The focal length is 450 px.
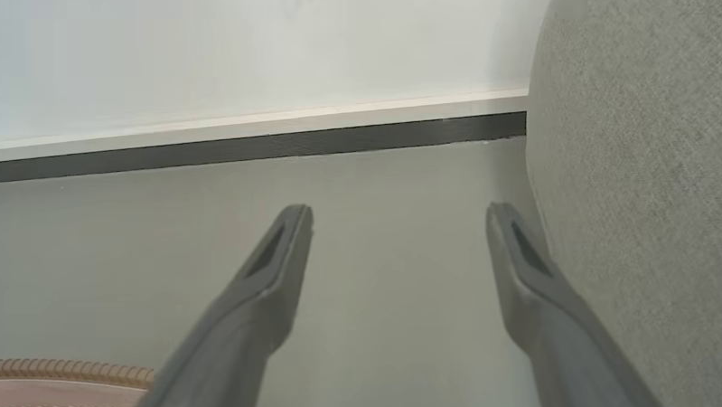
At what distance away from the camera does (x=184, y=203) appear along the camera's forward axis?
1.944 ft

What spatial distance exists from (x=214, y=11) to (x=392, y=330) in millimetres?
363

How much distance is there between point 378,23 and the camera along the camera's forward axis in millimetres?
450

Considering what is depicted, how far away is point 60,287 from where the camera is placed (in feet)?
1.774

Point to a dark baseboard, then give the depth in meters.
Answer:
(196, 148), 0.613 meters

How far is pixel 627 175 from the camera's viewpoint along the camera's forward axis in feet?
0.591

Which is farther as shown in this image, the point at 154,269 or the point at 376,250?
the point at 154,269

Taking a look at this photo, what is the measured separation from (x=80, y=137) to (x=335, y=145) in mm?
339

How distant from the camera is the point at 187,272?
1.689ft

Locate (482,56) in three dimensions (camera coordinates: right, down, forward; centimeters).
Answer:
(13.1, -15.8, 46.1)

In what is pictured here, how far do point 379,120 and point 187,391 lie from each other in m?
0.481

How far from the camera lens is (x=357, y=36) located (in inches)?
18.27

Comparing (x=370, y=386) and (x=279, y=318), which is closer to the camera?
(x=279, y=318)

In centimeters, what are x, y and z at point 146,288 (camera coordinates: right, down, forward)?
(-23.3, 9.4, 51.2)

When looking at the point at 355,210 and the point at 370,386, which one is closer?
the point at 370,386

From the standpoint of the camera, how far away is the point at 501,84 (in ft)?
1.584

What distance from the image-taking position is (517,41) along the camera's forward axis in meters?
0.442

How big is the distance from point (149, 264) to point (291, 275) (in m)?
0.500
